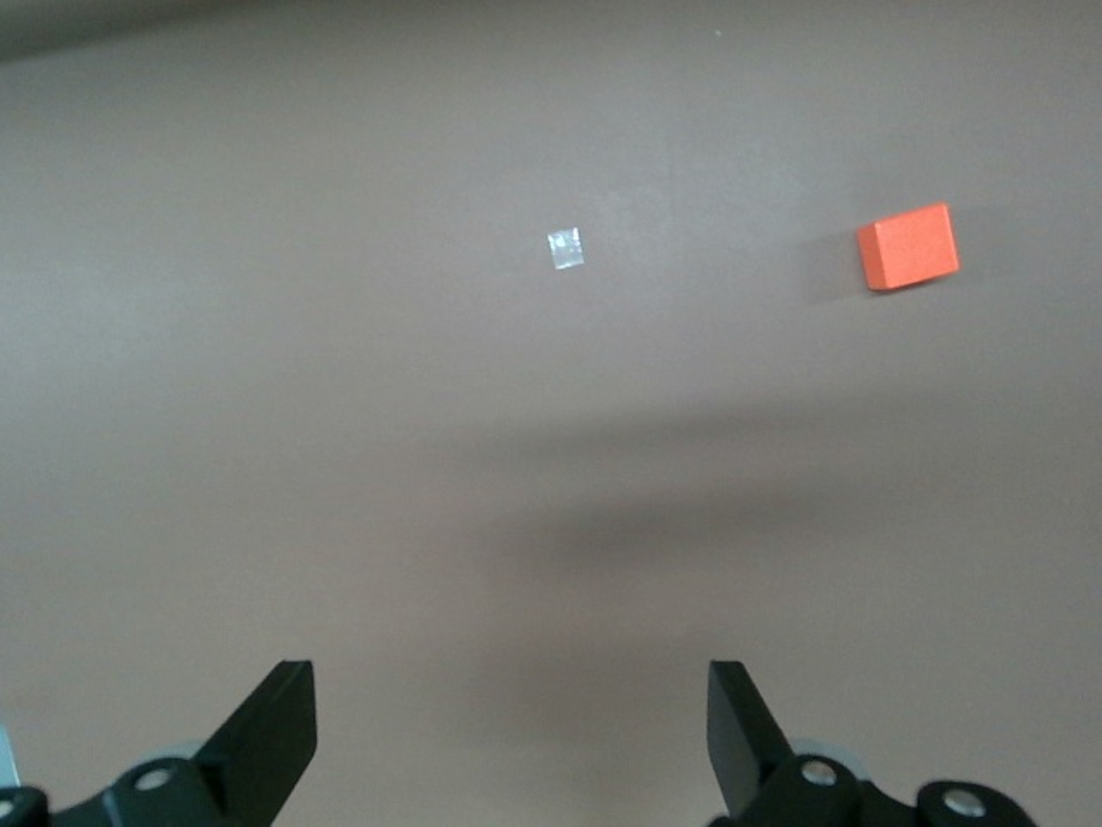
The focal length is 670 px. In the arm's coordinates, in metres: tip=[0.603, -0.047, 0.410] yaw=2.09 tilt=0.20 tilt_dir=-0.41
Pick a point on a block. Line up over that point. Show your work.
Block: pixel (908, 248)
Where the gripper would land: (624, 394)
Offset right in the image ≈ 0.203 m
Offset up in the image ≈ 0.114 m
Image right, in the arm's axes = (cos(yaw), sin(yaw)) = (cos(2.09), sin(2.09)) = (-0.496, 0.868)
Image up, in the arm's axes = (-sin(yaw), cos(yaw)) = (-0.868, -0.496)
Move = offset right × image right + offset up × image up = 0.203 × (-0.496, 0.868) + 0.114 × (-0.868, -0.496) = (-0.200, 0.120) m
New position = tip + move = (0.603, -0.047) + (-0.200, 0.120) = (0.403, 0.073) m
Distance to move = √((-0.200)² + 0.120²) = 0.233 m
Lined up before moving (within 0.02 m)? 0.233 ≥ 0.02, so no
